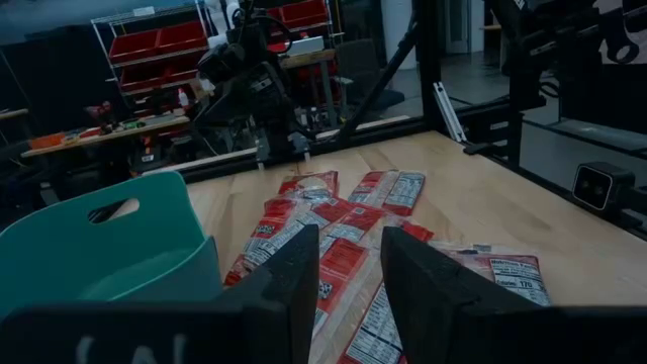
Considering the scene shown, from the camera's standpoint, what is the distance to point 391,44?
461.1 cm

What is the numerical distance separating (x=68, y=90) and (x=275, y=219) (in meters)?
4.240

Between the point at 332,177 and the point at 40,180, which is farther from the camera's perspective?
the point at 40,180

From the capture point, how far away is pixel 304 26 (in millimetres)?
3196

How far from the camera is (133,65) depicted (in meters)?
3.394

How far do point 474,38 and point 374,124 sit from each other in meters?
4.978

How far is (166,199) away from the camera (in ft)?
1.422

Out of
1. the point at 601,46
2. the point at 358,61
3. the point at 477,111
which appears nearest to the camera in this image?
the point at 601,46

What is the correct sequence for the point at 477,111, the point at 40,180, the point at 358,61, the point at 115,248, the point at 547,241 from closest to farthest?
the point at 547,241, the point at 115,248, the point at 477,111, the point at 40,180, the point at 358,61

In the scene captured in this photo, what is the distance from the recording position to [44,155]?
8.588ft

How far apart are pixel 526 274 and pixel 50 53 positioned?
4592 millimetres

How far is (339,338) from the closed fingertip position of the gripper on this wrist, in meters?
0.187

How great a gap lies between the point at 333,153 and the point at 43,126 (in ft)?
13.685

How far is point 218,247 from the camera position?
0.462m

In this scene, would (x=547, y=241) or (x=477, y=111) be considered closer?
(x=547, y=241)

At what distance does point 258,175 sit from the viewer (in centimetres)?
70.2

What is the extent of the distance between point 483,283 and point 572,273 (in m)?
0.319

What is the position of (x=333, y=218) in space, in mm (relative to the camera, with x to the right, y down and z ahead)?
(9, 42, 412)

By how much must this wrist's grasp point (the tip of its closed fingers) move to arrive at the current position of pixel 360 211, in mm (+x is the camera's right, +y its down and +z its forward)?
(34, 15, 312)

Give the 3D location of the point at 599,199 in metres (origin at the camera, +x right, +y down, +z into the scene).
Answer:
(0.315, 0.017, 0.373)

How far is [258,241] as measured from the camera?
39.6 centimetres

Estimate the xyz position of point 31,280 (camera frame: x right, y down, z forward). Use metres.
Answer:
(-0.336, 0.109, 0.370)

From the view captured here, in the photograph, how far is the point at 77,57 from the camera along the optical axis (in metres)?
3.453

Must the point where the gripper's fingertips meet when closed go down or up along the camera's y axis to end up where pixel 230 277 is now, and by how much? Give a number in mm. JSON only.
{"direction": "down", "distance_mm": 83}

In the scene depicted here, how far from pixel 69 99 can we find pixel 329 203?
4.268 metres

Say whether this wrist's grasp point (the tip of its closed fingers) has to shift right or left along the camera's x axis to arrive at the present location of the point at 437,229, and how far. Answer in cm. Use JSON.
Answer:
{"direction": "right", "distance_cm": 12.8}

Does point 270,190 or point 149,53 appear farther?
point 149,53
